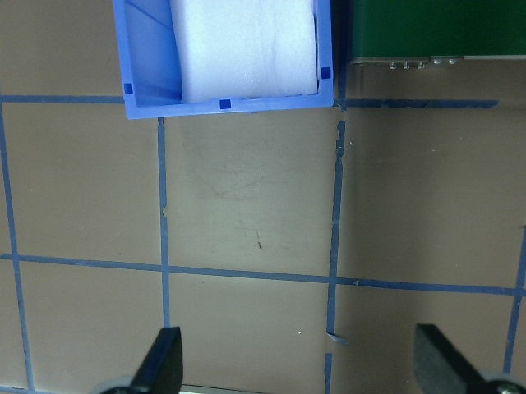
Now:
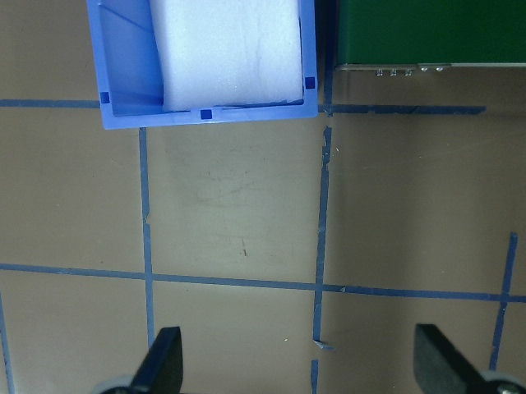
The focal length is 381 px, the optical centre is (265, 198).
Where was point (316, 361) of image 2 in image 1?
[329, 354]
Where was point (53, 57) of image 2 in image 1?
[76, 55]
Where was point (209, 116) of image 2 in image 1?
[228, 106]
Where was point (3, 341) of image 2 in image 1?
[23, 332]
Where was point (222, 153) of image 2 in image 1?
[238, 147]
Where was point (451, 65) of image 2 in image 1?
[464, 57]
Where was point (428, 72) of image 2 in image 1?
[441, 65]
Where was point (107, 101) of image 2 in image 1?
[130, 92]
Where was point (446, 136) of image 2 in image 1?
[459, 130]
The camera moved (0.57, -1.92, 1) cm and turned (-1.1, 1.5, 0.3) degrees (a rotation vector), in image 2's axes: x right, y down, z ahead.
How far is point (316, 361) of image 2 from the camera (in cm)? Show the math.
Match in image 1: (329, 354)
Lens distortion: small
Without the rotation = (329, 354) rotated by (1.1, -1.5, -0.3) degrees = (319, 345)
Parallax in y = 345 - 361 = -16 px
Pixels from centre = 345 - 198 = 147 px
Depth = (focal length · move down - pixels from centre · move ahead) / parallax = (381 · (-1.92) - 147 · 1) / (-16) = (-731.52 - 147) / (-16) = -878.52 / (-16) = 54.9 cm
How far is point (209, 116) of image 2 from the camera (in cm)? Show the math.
Match in image 1: (228, 106)
Lens distortion: small
Without the rotation = (228, 106) rotated by (1.1, -1.5, -0.3) degrees = (217, 98)
Parallax in y = 98 - 116 = -18 px
Pixels from centre = 98 - 198 = -100 px
Depth = (focal length · move down - pixels from centre · move ahead) / parallax = (381 · (-1.92) - (-100) · 1) / (-18) = (-731.52 - (-100)) / (-18) = -631.52 / (-18) = 35.1 cm
